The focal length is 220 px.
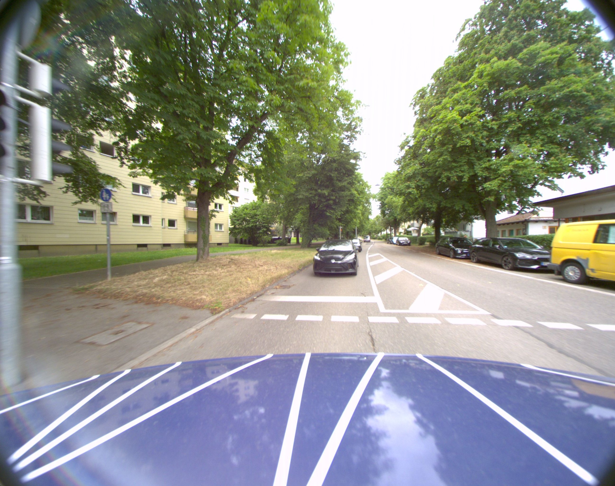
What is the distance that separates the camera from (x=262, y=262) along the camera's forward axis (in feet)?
38.4

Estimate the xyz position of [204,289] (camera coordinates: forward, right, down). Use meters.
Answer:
(6.21, -2.99, 1.27)

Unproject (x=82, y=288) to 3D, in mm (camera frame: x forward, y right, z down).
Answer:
(6776, -7099, 1338)

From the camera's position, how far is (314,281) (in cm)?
845

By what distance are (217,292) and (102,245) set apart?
16710 mm

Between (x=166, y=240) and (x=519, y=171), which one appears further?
(x=166, y=240)

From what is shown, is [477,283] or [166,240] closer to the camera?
[477,283]

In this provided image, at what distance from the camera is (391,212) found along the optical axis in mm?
49360

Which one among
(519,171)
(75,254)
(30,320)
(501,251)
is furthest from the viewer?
(75,254)

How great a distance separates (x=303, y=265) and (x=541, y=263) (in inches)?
397

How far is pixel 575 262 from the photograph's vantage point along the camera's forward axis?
656 centimetres

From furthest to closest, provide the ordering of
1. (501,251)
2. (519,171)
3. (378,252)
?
(378,252) > (519,171) > (501,251)

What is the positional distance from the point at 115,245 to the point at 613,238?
26.1m

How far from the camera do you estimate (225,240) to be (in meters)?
28.9

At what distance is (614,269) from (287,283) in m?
9.26

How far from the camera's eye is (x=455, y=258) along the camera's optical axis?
1427 centimetres

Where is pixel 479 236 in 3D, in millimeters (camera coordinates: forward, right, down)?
(31298, 24744, -1219)

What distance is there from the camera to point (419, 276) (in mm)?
8816

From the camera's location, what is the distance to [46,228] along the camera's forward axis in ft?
45.6

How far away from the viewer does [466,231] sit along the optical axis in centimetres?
3211

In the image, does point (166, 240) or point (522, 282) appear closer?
point (522, 282)

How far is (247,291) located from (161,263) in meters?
8.99

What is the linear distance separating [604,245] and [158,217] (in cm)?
2699
